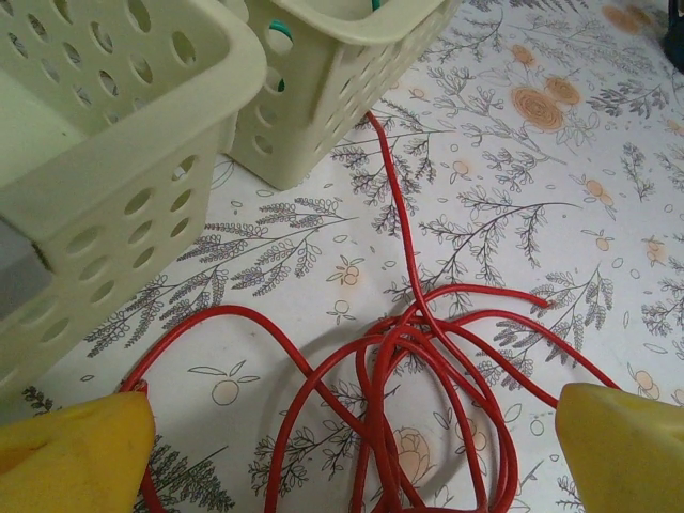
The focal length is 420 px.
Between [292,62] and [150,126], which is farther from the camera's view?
[292,62]

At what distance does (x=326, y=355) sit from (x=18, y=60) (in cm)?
15.3

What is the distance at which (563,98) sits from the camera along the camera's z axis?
0.287 m

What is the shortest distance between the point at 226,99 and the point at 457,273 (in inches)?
5.24

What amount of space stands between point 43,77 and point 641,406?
201 millimetres

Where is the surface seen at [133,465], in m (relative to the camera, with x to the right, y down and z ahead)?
(-0.045, 0.044, 0.087)

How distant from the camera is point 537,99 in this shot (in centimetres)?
27.6

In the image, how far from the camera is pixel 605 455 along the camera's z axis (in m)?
0.077

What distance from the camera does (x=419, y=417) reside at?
149 millimetres

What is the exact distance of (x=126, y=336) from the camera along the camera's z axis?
0.133 meters

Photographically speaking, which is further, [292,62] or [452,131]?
[452,131]

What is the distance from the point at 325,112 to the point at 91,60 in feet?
0.240

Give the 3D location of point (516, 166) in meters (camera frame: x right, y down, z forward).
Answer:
(0.097, -0.052, 0.235)

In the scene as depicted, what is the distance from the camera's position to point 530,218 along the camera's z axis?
0.715ft

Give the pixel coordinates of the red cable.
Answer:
(428, 354)

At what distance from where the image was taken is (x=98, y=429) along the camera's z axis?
0.250ft

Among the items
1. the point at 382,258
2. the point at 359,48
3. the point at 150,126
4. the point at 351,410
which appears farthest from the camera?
the point at 382,258

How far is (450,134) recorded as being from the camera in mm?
231
